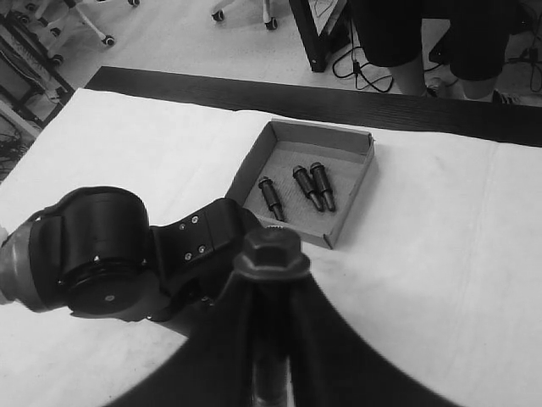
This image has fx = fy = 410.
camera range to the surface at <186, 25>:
88.0 inches
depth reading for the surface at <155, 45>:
87.9 inches
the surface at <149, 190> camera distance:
26.0 inches
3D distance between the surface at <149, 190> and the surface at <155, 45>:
70.7 inches
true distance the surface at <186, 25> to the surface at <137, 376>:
81.3 inches
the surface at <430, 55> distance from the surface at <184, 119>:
48.3 inches
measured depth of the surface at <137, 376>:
19.7 inches
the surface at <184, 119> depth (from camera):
28.7 inches
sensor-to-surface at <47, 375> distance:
21.4 inches
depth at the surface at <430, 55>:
63.3 inches
